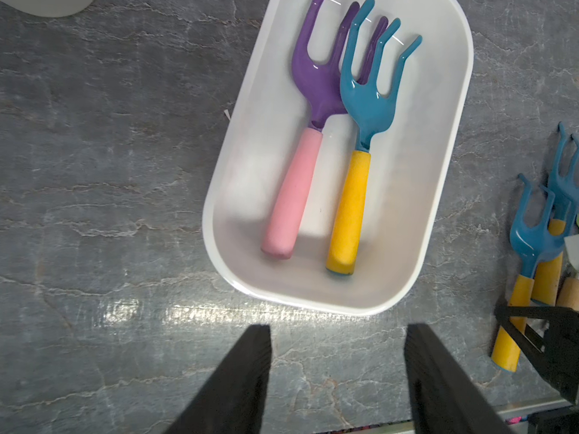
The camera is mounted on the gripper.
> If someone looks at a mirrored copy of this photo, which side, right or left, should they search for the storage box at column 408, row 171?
left
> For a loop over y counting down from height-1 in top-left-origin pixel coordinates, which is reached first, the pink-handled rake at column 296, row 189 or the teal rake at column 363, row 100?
the pink-handled rake
